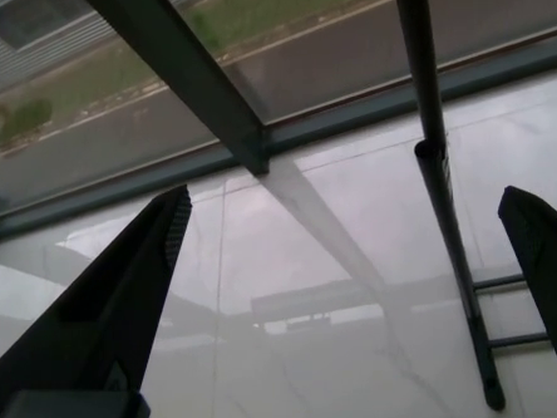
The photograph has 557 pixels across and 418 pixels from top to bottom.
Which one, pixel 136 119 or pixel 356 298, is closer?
pixel 356 298

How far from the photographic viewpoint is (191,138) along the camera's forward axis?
151.0cm

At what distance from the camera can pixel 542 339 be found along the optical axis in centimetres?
84.0

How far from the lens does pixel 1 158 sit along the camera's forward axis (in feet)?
5.280

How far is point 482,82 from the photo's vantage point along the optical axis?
3.628 feet

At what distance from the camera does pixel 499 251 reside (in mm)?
947

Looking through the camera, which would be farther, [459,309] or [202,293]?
[202,293]

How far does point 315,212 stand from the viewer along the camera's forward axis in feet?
4.107

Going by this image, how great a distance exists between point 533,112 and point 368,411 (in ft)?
2.883

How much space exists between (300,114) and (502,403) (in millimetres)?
993

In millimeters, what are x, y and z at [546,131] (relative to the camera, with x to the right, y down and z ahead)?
(693, -202, 1005)

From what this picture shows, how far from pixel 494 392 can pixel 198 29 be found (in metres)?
1.144

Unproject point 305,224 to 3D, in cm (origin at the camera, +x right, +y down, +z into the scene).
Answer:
(8.4, 4.7, 125.1)

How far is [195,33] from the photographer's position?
44.70 inches

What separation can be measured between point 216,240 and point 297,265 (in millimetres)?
330

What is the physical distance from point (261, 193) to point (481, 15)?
2.720ft

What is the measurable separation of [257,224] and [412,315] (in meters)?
0.566

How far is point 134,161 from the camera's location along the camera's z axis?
1.626m

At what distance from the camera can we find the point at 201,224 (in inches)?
57.17

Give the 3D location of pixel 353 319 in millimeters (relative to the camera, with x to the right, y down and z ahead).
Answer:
(196, 290, 1061)
